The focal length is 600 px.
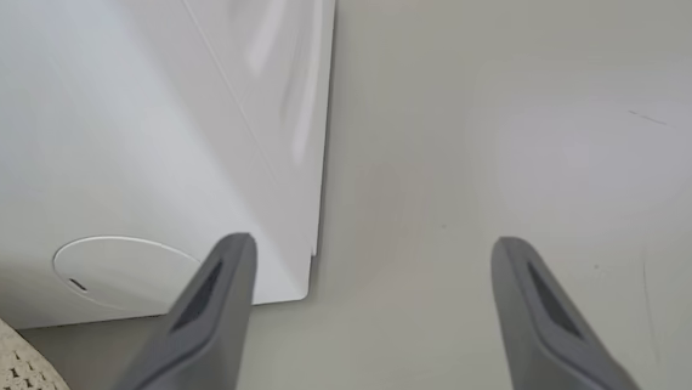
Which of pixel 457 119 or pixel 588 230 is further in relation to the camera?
pixel 457 119

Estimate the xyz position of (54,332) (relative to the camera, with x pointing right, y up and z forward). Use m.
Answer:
(-0.238, -0.112, 0.499)

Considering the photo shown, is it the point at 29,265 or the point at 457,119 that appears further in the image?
the point at 457,119

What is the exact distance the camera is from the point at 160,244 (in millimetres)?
374

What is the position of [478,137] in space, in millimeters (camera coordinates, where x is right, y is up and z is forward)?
(113, 48, 507)

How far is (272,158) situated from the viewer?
38.6cm

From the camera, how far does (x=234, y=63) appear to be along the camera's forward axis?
0.338 m

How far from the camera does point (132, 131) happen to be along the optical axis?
290mm

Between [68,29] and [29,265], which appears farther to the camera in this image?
[29,265]

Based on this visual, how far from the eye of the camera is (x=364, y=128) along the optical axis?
1.801ft

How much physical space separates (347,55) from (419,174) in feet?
0.601

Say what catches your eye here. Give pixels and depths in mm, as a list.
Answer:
- washing machine (64, 23): 238 mm

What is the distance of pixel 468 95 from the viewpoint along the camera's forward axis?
0.542 m

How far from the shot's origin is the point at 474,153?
0.498 m

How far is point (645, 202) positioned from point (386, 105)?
238mm

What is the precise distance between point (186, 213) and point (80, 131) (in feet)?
0.249

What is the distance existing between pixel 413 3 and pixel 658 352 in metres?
0.433

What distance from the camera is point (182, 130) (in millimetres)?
287
